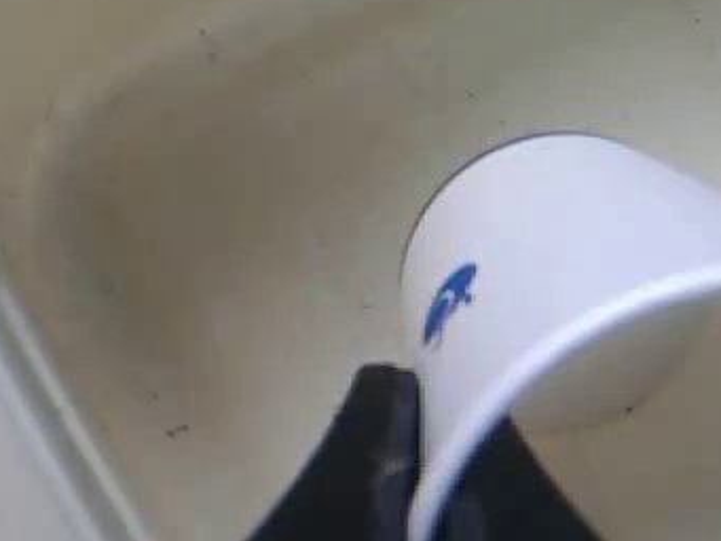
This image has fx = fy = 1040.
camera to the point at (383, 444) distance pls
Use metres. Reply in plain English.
The estimated depth of the point at (383, 444) from the camera is 0.098 m.
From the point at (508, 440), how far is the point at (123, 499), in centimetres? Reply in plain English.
The actual distance between the point at (508, 440) and the point at (123, 499) is close to 16.3 cm.
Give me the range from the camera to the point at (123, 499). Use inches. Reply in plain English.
The point at (123, 499) lies at roughly 9.6 in from the camera.
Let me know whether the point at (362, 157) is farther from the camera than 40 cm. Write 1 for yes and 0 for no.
0
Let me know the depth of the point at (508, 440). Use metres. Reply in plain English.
The point at (508, 440) has a depth from the camera of 0.098 m.
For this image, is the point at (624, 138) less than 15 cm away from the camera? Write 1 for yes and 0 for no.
0
